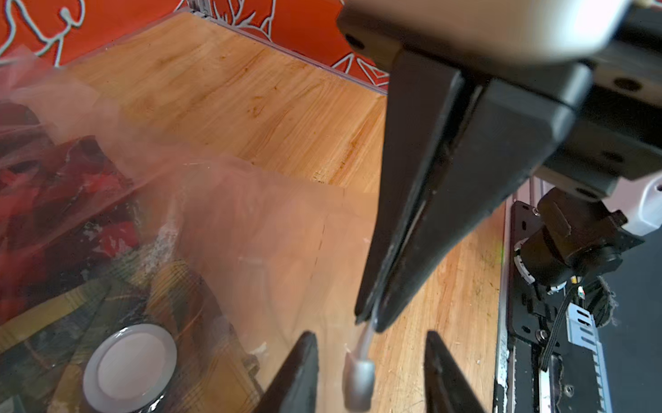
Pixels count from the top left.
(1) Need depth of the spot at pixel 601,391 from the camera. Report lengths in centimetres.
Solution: I'd say 32.3 centimetres.
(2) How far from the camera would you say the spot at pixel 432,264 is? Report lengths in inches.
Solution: It's roughly 3.8 inches from the lens.
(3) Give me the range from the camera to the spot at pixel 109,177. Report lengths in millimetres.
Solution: 405 millimetres or so.
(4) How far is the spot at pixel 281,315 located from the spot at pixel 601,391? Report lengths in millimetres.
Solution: About 361 millimetres apart.
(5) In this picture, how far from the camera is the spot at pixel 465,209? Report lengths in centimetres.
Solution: I'd say 8.5 centimetres.
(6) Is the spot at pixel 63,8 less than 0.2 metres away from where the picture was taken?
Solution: no
